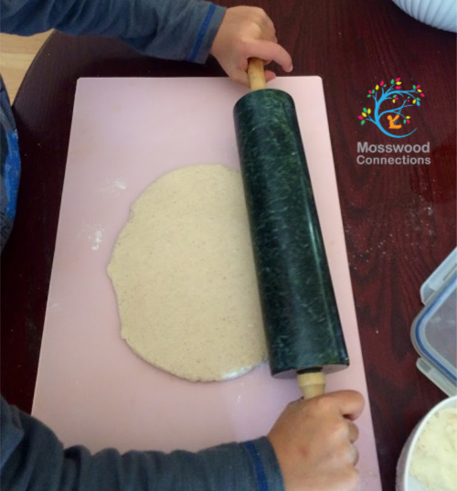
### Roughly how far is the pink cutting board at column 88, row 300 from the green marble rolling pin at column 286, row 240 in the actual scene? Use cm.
20.3

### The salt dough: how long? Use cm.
20.1

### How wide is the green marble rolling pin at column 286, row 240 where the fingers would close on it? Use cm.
5.9

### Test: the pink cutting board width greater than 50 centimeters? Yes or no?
no

